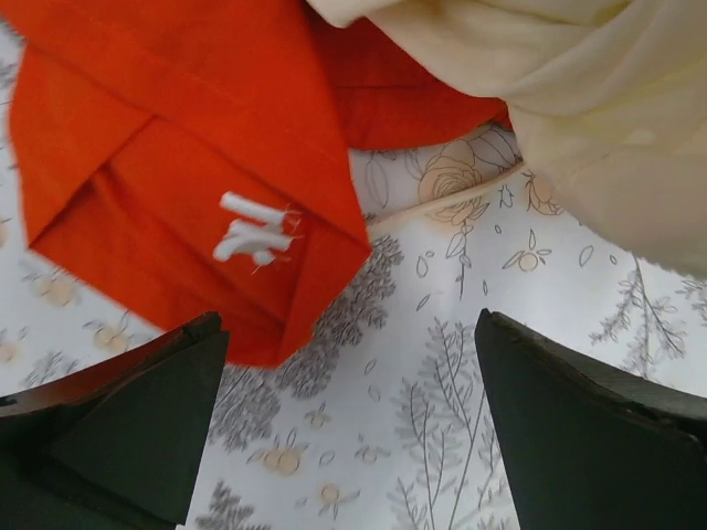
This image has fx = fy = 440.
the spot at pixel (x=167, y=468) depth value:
4.1in
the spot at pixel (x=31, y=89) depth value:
6.8in
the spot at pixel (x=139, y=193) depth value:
6.8in
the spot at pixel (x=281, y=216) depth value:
6.7in
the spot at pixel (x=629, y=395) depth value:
3.0in
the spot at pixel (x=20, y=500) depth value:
2.4in
